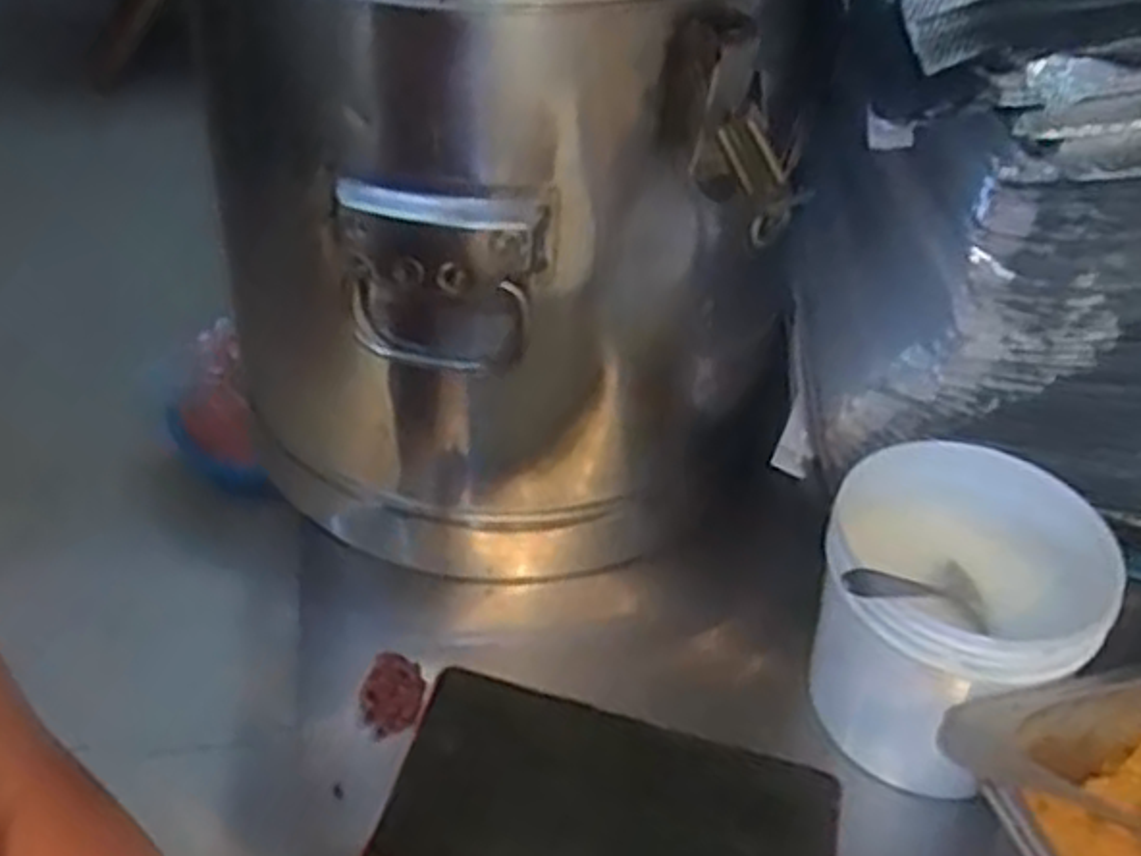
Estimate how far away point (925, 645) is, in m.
0.507
